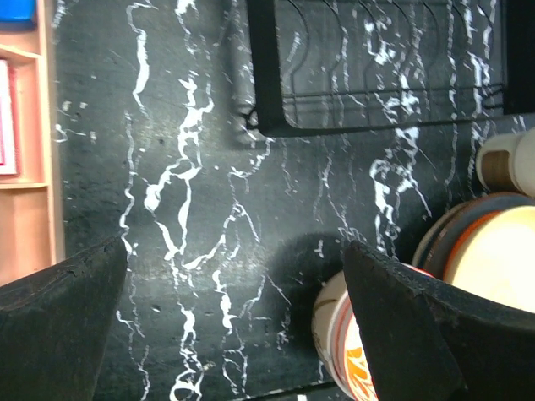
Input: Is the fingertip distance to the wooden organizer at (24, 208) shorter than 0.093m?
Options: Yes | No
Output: No
